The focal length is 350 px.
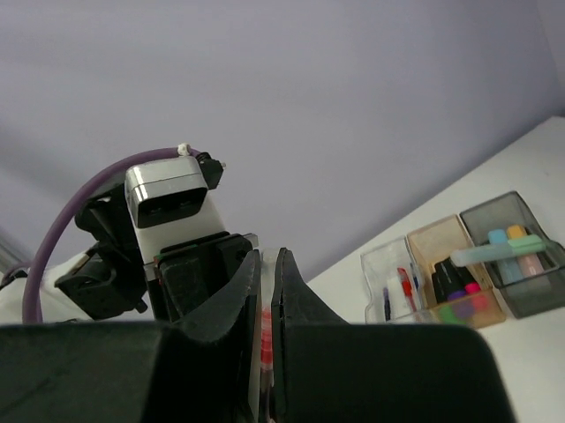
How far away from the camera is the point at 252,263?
12.5 centimetres

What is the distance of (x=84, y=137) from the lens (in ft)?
1.903

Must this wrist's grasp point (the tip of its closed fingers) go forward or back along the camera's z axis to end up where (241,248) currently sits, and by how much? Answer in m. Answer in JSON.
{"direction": "forward", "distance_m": 0.083}

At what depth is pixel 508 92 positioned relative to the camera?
2.152ft

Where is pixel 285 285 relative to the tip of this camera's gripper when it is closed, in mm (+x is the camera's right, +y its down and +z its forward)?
(6, 1, -47)

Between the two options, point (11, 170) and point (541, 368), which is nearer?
point (541, 368)

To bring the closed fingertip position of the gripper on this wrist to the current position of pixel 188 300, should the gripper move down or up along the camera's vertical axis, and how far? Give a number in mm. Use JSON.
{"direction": "down", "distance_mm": 33}

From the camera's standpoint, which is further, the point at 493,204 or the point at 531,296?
the point at 493,204

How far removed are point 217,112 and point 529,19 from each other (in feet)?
1.885

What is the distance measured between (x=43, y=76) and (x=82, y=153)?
12.8cm

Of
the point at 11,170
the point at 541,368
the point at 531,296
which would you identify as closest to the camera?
the point at 541,368

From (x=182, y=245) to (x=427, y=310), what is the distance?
0.323 m

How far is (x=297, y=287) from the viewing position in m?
0.101

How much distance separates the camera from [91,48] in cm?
53.2

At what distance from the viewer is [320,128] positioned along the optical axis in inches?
25.11

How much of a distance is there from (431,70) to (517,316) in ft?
1.441

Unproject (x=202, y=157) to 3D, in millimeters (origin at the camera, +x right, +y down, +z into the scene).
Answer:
(-52, -36, 222)

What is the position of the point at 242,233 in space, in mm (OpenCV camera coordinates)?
(-83, 38, 696)

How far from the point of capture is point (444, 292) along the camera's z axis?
1.543 feet

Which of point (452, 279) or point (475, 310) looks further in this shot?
point (452, 279)

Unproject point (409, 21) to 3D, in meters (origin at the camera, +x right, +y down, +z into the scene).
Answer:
(0.213, -0.329, 0.590)

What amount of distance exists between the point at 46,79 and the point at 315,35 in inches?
17.13

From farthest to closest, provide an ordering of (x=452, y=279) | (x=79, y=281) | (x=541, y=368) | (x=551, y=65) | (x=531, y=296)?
(x=551, y=65)
(x=452, y=279)
(x=531, y=296)
(x=541, y=368)
(x=79, y=281)

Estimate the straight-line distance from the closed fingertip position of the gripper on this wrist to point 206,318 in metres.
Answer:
0.072

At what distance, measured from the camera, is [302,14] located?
1.853 ft

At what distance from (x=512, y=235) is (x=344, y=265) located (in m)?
0.301

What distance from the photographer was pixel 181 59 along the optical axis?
55.7 cm
